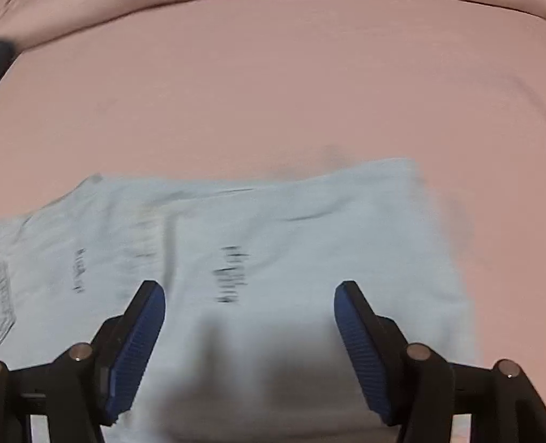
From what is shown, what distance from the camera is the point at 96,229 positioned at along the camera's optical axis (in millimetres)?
215

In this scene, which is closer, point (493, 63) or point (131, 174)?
point (131, 174)

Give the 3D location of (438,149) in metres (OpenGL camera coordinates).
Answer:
(0.135, 0.057, -0.244)

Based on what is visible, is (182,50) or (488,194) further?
(182,50)

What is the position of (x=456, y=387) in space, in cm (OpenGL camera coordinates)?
(4.8, -4.3, -6.9)

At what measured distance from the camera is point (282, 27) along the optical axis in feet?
1.218

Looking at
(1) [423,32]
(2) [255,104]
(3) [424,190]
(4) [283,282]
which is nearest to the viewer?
(4) [283,282]

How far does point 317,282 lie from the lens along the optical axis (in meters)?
0.186

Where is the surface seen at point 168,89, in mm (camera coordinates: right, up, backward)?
(-108, 137, -317)

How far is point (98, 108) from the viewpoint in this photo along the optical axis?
31.6 centimetres

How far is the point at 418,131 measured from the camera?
0.837 feet

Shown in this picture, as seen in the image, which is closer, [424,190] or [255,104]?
[424,190]

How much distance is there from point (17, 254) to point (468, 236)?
346mm

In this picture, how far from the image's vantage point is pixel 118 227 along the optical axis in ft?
0.706

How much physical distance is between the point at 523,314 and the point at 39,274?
33.6cm

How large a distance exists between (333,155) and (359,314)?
0.557 ft

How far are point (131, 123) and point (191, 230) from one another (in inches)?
6.09

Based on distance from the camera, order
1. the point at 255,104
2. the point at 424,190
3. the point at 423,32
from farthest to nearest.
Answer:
the point at 423,32
the point at 255,104
the point at 424,190

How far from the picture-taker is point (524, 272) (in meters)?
0.181

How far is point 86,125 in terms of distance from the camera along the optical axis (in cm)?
30.2

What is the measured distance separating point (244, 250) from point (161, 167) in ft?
0.362

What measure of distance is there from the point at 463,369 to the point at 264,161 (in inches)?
8.01

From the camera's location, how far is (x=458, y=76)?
11.69 inches
